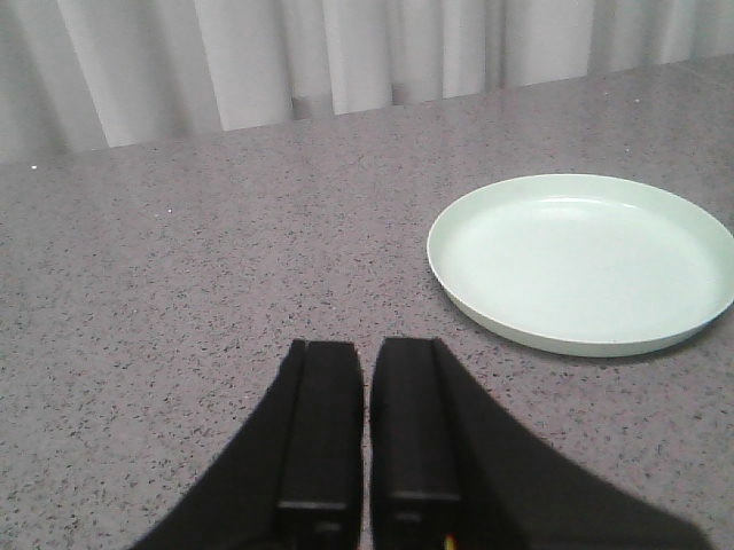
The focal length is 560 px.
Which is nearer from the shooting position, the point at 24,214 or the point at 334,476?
the point at 334,476

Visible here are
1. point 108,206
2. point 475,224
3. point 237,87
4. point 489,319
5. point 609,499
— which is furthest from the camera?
point 237,87

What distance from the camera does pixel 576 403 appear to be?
0.910 feet

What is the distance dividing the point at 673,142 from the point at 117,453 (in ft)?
1.60

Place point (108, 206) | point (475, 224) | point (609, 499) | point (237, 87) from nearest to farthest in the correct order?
point (609, 499) < point (475, 224) < point (108, 206) < point (237, 87)

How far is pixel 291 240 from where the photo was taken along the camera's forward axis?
1.419 ft

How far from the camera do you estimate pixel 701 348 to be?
29.8 centimetres

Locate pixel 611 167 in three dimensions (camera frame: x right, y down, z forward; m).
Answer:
(0.203, -0.068, 0.472)

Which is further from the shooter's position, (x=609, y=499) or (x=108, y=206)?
(x=108, y=206)

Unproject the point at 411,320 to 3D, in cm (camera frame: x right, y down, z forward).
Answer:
(2.6, 4.3, 34.0)

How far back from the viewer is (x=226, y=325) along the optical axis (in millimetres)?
355

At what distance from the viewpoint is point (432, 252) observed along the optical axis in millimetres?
367

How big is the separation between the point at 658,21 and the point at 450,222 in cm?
45.3

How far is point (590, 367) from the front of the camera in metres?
0.29

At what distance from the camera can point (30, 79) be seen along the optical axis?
0.64 meters

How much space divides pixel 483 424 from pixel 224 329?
291 millimetres

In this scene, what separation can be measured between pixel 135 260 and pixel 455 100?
0.39m

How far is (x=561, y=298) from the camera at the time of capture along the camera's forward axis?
1.112ft

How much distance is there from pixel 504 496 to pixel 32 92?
728mm

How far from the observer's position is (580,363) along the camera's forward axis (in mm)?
298

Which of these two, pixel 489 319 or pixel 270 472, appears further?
pixel 489 319

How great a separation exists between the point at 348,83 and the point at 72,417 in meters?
0.46

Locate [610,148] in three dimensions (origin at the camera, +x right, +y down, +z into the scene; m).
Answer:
(0.215, -0.090, 0.502)
